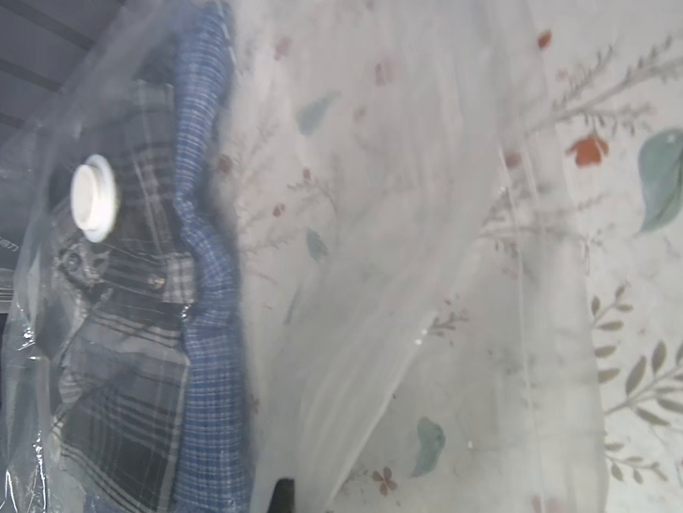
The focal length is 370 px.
[request] Is the white valve cap at (94, 195) too wide to grasp if the fingers open to 2 cm?
[reply] yes
[request] hey, quick one: which side does the white valve cap at (94, 195) need to scoot toward to be centred horizontally in the picture?
[reply] right
